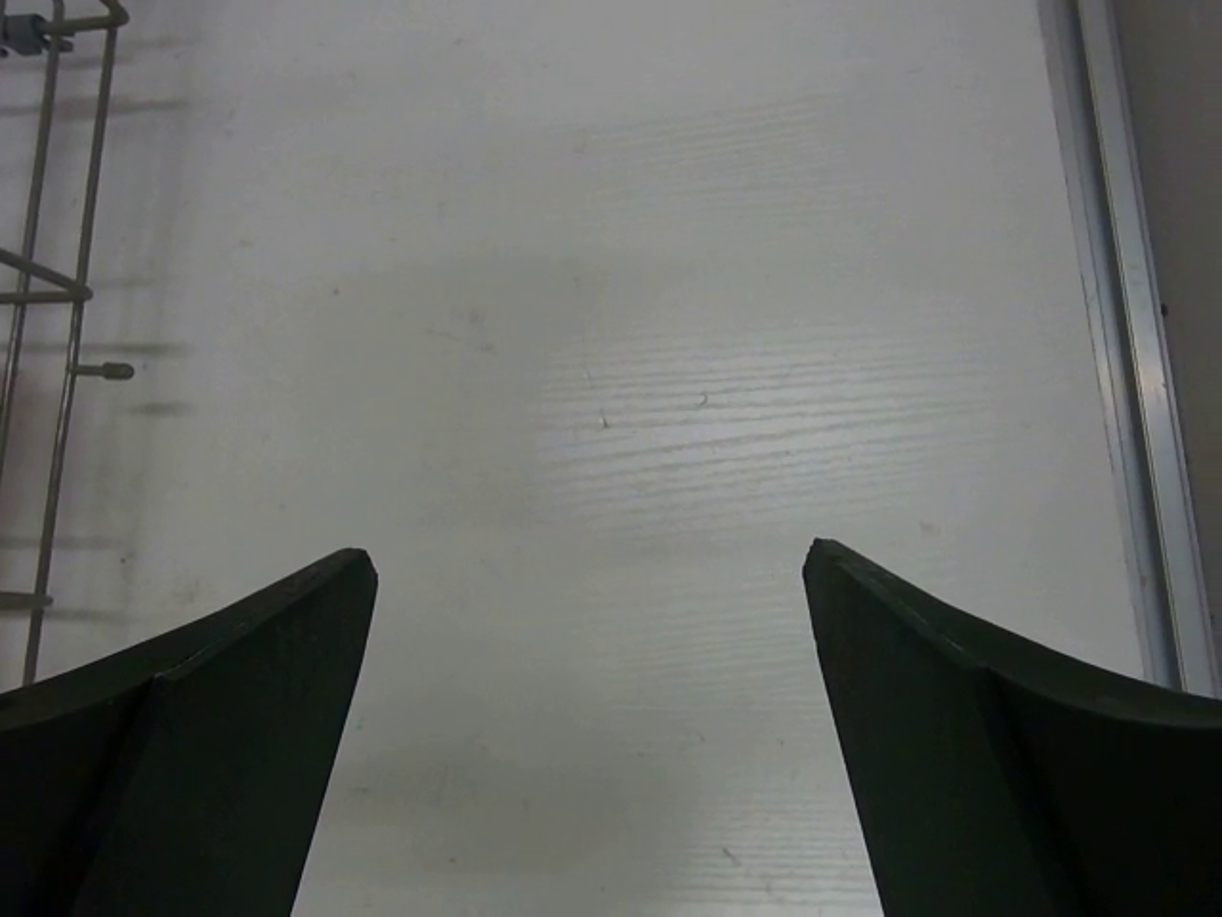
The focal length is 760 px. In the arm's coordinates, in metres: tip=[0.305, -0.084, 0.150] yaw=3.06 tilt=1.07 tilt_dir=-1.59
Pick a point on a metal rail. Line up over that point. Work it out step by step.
Metal rail: at (41, 39)
Where the gripper would land: (644, 583)
Error right in the picture ≈ -0.231 m
Error up in the picture ≈ 0.213 m
Picture right, in the arm's axes = (cos(yaw), sin(yaw)) = (cos(3.06), sin(3.06)) = (-0.997, 0.082)
Picture up, in the arm's axes = (-sin(yaw), cos(yaw)) = (-0.082, -0.997)
Move = error right × picture right + error up × picture up = -0.231 × (-0.997, 0.082) + 0.213 × (-0.082, -0.997) = (0.213, -0.231) m
Target = tip + move = (0.305, -0.084) + (0.213, -0.231) = (0.518, -0.315) m
Length of the move = √(0.213² + (-0.231)²) = 0.314 m
Lined up before moving (within 0.02 m)? 0.314 ≥ 0.02, so no
